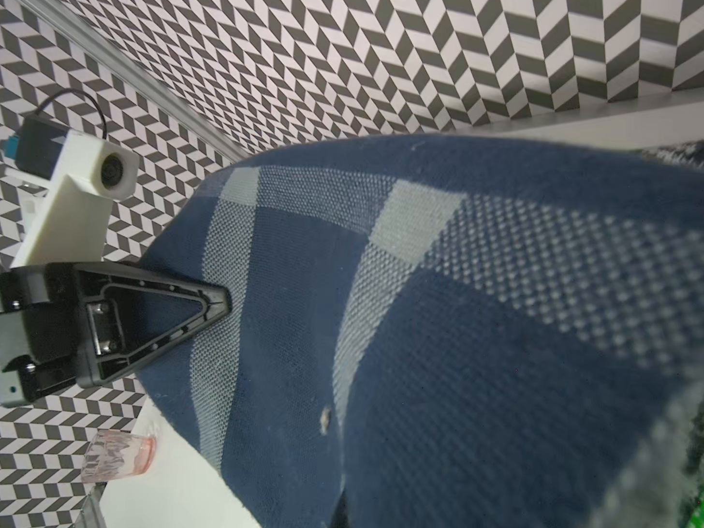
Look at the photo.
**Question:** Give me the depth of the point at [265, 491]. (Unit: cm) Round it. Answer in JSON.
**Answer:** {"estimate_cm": 18}

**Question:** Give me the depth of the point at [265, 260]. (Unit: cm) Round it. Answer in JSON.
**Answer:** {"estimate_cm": 19}

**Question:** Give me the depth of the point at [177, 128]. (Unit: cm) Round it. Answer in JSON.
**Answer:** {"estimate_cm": 71}

